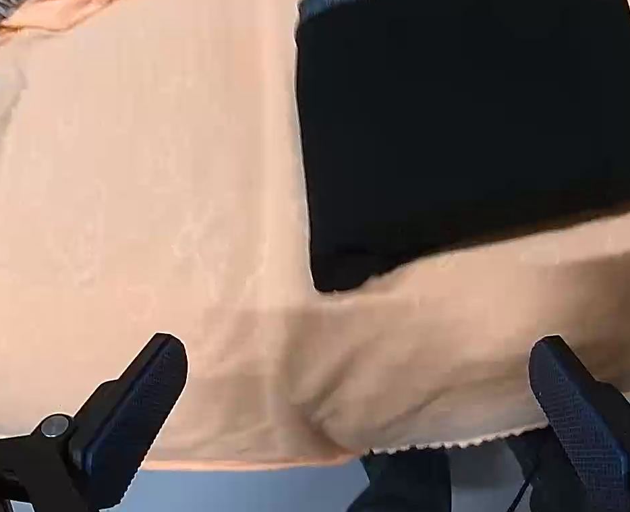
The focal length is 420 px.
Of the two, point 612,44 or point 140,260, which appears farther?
point 140,260

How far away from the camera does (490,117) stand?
0.748 feet

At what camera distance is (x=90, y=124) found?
1.144 ft

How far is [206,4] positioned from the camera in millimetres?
355

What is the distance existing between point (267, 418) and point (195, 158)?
0.217 metres

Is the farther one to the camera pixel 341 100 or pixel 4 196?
pixel 4 196

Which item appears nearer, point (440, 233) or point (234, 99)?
point (440, 233)

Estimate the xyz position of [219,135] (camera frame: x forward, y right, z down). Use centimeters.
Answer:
(33.2, -8.1, -9.9)

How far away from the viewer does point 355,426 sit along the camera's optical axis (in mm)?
315

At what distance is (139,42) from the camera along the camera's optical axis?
35.4 cm

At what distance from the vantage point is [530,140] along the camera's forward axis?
22.2cm

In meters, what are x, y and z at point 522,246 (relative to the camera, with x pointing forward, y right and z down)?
(0.281, 0.152, -0.005)

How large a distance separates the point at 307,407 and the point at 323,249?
13.0 centimetres

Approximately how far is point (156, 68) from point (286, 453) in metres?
0.364

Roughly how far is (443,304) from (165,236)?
0.729ft

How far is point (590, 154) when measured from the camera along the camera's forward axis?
0.212 meters

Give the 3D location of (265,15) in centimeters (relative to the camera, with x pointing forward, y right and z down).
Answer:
(35.2, -5.3, -22.9)

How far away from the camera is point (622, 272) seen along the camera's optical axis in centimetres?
26.5

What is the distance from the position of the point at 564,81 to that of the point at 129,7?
425 mm

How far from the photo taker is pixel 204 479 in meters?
0.805

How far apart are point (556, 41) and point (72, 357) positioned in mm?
458
